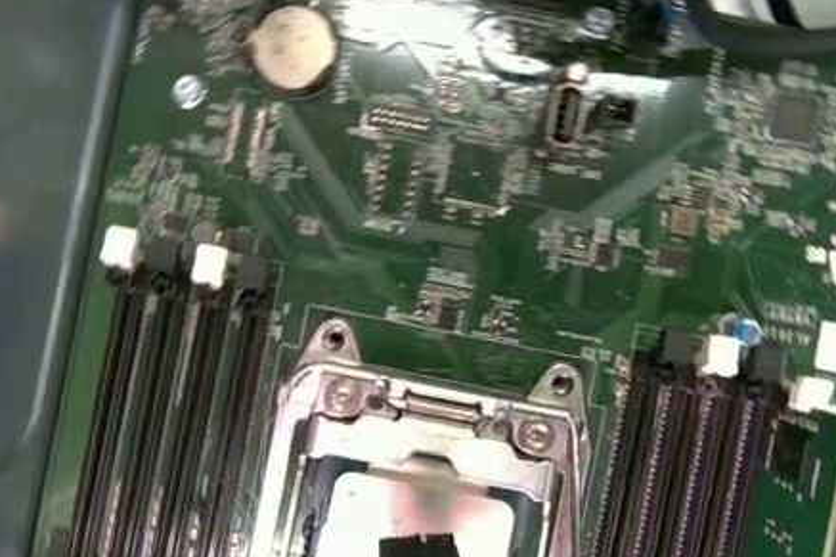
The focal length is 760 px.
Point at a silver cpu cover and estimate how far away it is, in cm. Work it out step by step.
Position in the image: (377, 456)
Edge pixels: (264, 468), (578, 524)
Span in pixels = sqrt((578 - 264)**2 + (524 - 468)**2) = 319 px
True span ~ 7.6 cm
Distance = focal length * true span / span in pixels = 760 * 7.6 / 319 = 18.1 cm
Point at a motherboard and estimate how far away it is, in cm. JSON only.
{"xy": [509, 270], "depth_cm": 18.4}
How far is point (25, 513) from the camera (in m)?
0.180
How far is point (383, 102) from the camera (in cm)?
18.5
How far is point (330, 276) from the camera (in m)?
0.184
